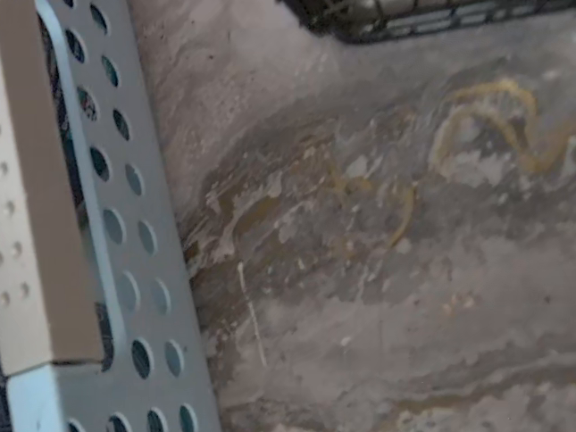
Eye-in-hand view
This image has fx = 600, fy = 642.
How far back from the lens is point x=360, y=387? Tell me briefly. 150 millimetres, roughly.
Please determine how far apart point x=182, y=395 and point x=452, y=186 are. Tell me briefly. Roughly 74 millimetres.
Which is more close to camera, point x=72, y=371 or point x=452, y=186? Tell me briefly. Point x=72, y=371 is the nearer one.
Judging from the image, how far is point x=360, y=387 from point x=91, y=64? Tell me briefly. Roughly 98 millimetres in a straight line.
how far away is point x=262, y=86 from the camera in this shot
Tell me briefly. Around 174 millimetres.
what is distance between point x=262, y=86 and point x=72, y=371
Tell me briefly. That's roughly 102 millimetres.
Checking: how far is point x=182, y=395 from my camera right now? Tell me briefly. Roughly 139 millimetres from the viewpoint.
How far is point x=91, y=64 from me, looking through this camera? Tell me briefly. It's about 148 millimetres away.
